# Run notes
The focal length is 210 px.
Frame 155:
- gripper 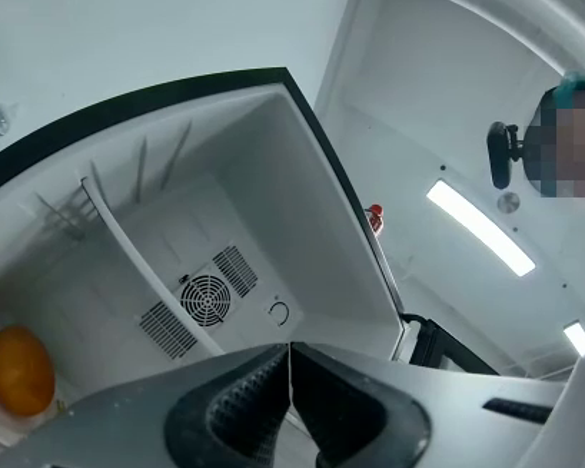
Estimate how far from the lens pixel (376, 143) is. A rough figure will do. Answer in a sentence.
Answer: Measured from the camera, pixel (376, 143) is 2.1 m away.
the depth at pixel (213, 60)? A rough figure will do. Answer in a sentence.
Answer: From where the picture was taken, pixel (213, 60) is about 0.6 m away.
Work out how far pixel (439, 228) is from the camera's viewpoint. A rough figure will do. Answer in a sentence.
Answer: Along the camera's viewing axis, pixel (439, 228) is 2.1 m out.
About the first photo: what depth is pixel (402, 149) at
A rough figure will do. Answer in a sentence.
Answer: The picture puts pixel (402, 149) at a depth of 1.9 m.
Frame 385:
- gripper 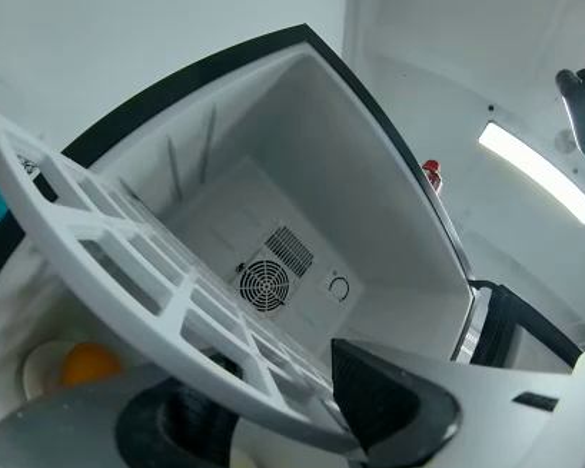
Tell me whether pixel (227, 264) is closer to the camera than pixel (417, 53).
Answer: yes
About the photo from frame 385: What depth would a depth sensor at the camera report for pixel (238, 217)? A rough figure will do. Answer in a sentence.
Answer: Seen from the camera, pixel (238, 217) lies at a depth of 0.3 m.
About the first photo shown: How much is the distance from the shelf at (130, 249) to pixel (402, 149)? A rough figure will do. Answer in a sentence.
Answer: Going straight from the shelf at (130, 249) to pixel (402, 149) covers 2.3 m.
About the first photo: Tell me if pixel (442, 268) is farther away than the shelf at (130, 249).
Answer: yes
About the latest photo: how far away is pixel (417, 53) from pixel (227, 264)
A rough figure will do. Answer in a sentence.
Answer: A straight line from pixel (227, 264) to pixel (417, 53) would be 2.2 m long.
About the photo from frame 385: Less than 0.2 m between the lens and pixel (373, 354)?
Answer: yes
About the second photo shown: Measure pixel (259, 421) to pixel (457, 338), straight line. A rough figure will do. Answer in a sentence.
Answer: Between pixel (259, 421) and pixel (457, 338), the distance is 0.3 m.
